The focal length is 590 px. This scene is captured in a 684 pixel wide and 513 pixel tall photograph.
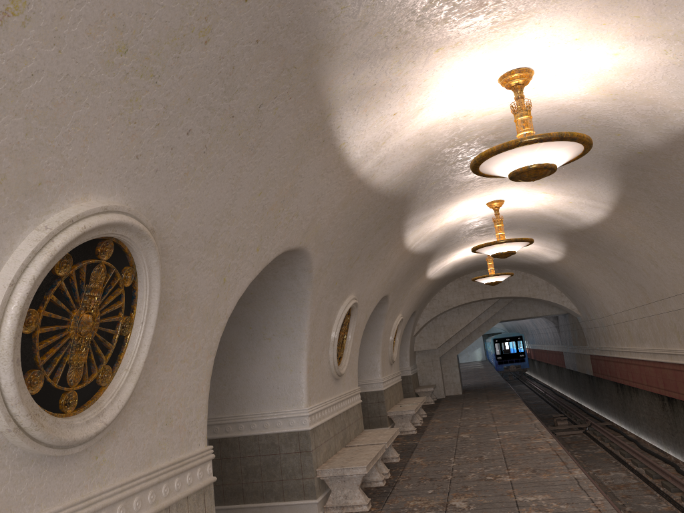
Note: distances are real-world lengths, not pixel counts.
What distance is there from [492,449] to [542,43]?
7.07 meters

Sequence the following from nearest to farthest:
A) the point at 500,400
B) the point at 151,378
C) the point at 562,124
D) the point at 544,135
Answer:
the point at 151,378 → the point at 544,135 → the point at 562,124 → the point at 500,400

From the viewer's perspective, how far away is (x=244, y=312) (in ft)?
22.9

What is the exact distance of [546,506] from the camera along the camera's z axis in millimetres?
6181

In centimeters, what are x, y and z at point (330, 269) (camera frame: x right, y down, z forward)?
(-13, 16, 706)

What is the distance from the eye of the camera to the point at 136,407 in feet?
11.4

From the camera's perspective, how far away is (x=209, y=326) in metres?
4.36

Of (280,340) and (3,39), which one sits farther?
(280,340)

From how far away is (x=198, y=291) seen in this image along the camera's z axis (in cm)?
407

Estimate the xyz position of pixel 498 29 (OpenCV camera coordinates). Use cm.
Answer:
(115, -167, 436)

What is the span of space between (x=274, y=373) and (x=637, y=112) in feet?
15.9

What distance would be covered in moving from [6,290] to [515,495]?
19.9 ft

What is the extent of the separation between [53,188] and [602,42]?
4.13m

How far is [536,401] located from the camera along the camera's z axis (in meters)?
26.6

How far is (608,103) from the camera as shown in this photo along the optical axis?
5.74 metres

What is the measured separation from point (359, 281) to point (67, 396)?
609 cm

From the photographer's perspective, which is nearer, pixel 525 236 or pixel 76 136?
pixel 76 136

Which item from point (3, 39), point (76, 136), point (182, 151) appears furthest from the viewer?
point (182, 151)

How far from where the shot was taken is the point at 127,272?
3.18 meters

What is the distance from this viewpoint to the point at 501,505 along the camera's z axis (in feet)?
21.1

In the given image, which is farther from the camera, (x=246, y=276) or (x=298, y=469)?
(x=298, y=469)

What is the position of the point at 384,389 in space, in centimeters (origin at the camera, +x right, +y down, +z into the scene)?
(92, 288, 1278)

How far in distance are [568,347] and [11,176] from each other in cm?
2294
